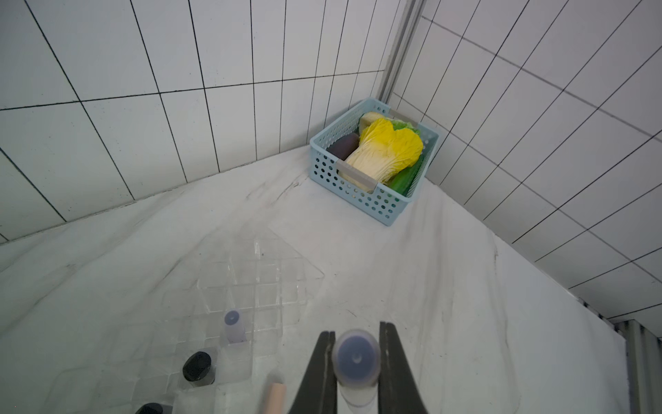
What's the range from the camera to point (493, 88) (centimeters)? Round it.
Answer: 49 cm.
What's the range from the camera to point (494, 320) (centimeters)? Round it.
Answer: 38 cm.
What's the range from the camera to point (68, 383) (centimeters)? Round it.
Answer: 22 cm.
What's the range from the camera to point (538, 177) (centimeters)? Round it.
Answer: 50 cm.
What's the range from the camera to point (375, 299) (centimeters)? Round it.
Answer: 35 cm.
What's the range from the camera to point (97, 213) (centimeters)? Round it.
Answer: 33 cm.
